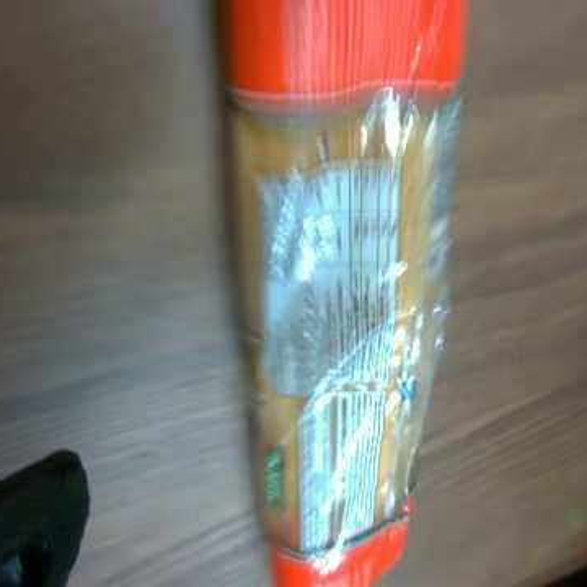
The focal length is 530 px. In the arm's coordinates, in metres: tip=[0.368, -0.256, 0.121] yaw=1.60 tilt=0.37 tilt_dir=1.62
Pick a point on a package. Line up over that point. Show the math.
Package: at (343, 66)
Where the gripper would land: (250, 280)
Gap right in the image ≈ 0.029 m
Gap up in the image ≈ 0.065 m
Image right, in the arm's axes = (cos(yaw), sin(yaw)) = (cos(1.60), sin(1.60)) = (-0.029, 1.000)
Image up, in the arm's axes = (-sin(yaw), cos(yaw)) = (-1.000, -0.029)
Move = gap right × image right + gap up × image up = 0.029 × (-0.029, 1.000) + 0.065 × (-1.000, -0.029) = (-0.066, 0.027) m
Target = tip + move = (0.368, -0.256) + (-0.066, 0.027) = (0.302, -0.229) m
Distance to move = √((-0.066)² + 0.027²) = 0.071 m
Lined up already (within 0.02 m)? 0.071 ≥ 0.02, so no
